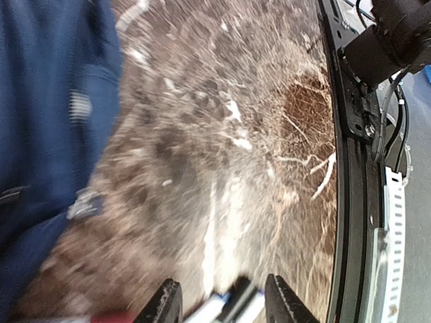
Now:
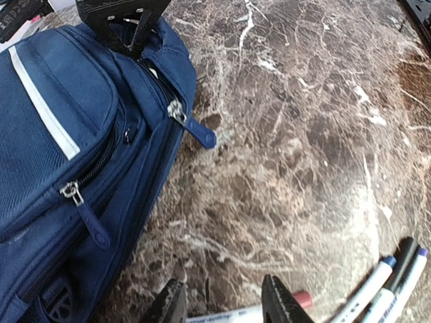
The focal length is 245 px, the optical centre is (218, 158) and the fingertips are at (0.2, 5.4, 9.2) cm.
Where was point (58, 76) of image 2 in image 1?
out of view
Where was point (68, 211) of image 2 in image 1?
out of view
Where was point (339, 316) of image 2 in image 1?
out of view
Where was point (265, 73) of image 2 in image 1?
[129, 64]
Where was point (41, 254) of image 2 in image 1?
out of view
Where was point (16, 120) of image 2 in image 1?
out of view
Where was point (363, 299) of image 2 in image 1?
out of view
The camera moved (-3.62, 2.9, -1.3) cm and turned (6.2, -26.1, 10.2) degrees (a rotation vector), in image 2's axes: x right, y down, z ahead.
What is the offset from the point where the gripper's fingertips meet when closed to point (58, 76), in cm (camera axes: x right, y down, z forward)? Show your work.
Same point in image 1: out of view, so can't triangulate
Estimated depth ≈ 16.1 cm
Right of the camera ≈ -12.9 cm
Down from the camera ≈ -6.7 cm
Offset = (right, down, depth) − fingertips = (-12.9, -6.7, 16.1) − (0.2, 5.4, 9.2) = (-13.1, -12.1, 6.9) cm
Between the fingers? no
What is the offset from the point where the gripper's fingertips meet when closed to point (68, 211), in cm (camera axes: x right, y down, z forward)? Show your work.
Same point in image 1: out of view, so can't triangulate
Estimated depth ≈ 12.1 cm
Right of the camera ≈ -8.6 cm
Down from the camera ≈ 3.1 cm
Offset = (right, down, depth) − fingertips = (-8.6, 3.1, 12.1) − (0.2, 5.4, 9.2) = (-8.8, -2.3, 2.9) cm
Between the fingers? no
